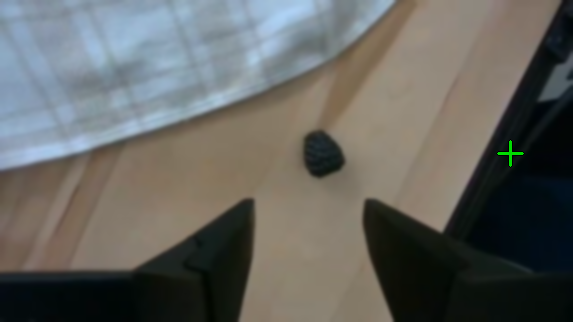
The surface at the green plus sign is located 193 mm from the end effector's fingertips.
